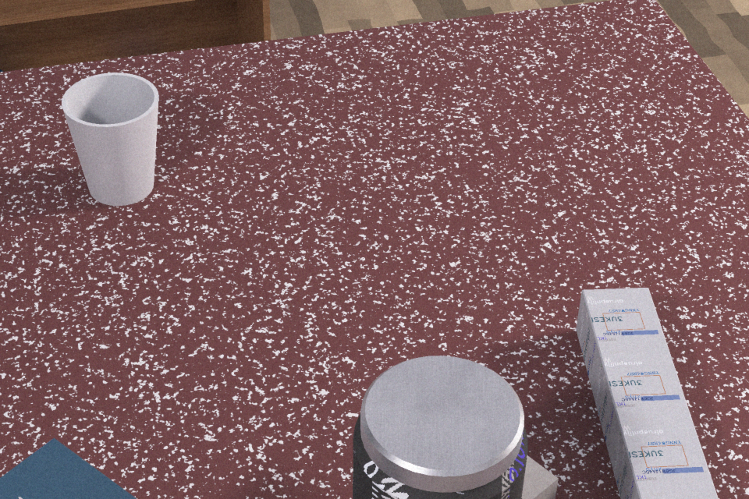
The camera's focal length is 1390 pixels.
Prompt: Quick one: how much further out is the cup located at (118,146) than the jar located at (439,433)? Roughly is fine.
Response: roughly 32 centimetres

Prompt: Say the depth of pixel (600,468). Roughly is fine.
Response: roughly 82 centimetres

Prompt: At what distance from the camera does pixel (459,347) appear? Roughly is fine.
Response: roughly 90 centimetres

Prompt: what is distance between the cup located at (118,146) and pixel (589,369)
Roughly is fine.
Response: roughly 36 centimetres

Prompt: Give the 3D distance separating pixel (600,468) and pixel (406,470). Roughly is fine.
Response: roughly 23 centimetres

